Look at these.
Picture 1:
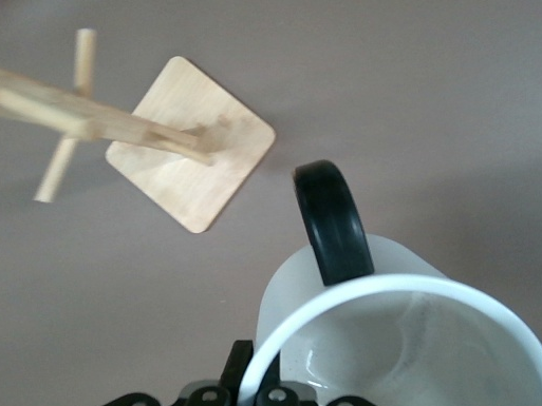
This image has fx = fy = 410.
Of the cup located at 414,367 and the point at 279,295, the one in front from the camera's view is the point at 279,295.
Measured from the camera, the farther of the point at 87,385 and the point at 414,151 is the point at 87,385.
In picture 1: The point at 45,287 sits 55.7 cm from the camera.
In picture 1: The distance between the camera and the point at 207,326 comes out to 52.0 cm.
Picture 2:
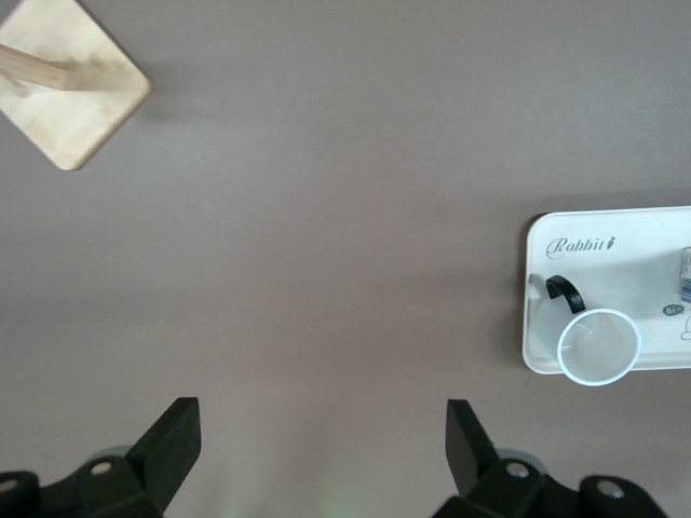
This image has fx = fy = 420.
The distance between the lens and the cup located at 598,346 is 54.9 cm.
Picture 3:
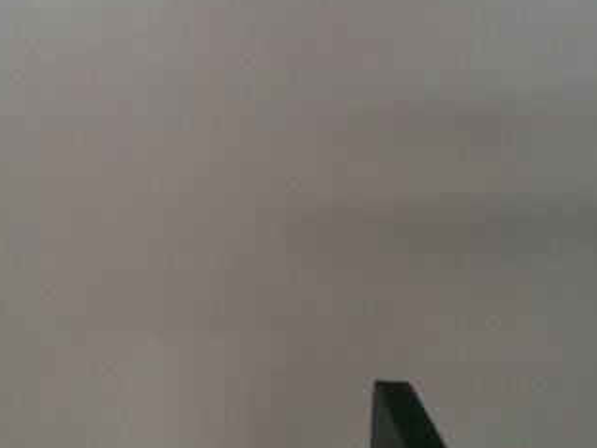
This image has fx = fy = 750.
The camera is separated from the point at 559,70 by 63.0 cm.
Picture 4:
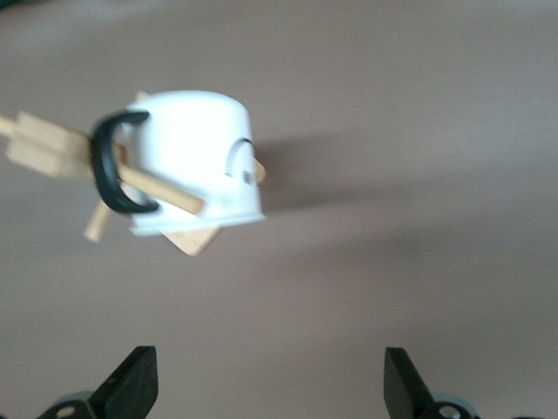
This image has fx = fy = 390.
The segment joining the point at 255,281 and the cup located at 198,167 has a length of 32.6 cm.
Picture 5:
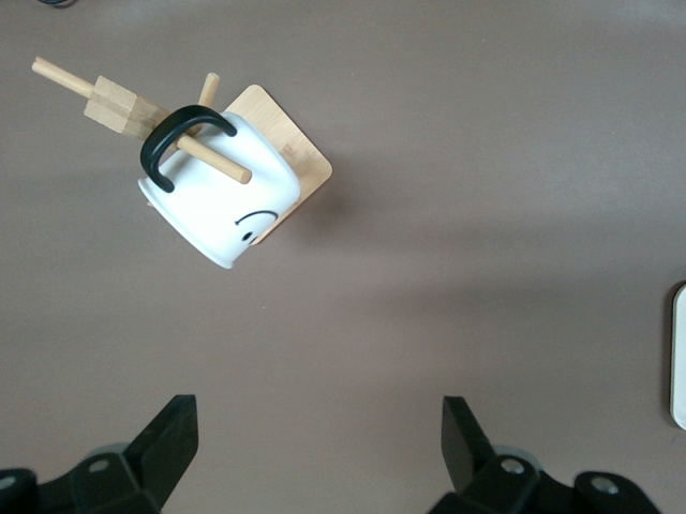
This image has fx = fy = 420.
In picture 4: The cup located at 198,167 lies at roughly 25.1 cm from the camera.
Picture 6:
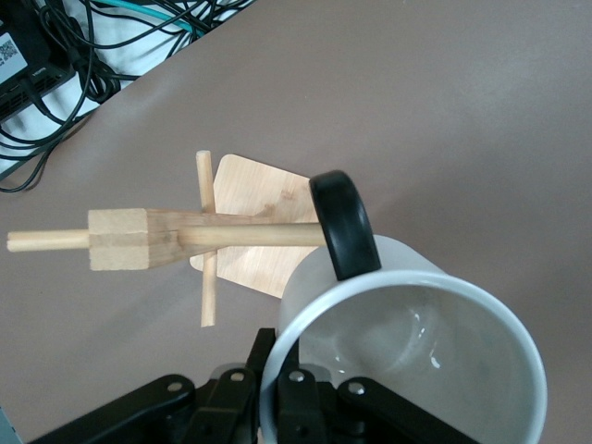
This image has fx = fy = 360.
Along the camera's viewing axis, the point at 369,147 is 47.1 cm out.
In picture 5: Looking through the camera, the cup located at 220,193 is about 28.4 cm away.
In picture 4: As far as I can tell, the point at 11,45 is 53.6 cm from the camera.
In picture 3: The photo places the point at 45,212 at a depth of 63.1 cm.
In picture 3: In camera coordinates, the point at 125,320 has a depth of 66.1 cm.
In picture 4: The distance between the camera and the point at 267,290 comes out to 55.0 cm.
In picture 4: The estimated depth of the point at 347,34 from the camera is 53.6 cm.
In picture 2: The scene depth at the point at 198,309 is 57.1 cm.
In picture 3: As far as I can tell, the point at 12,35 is 59.0 cm from the camera.
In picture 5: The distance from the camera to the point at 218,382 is 61.5 cm.
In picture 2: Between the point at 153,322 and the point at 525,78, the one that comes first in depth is the point at 525,78.
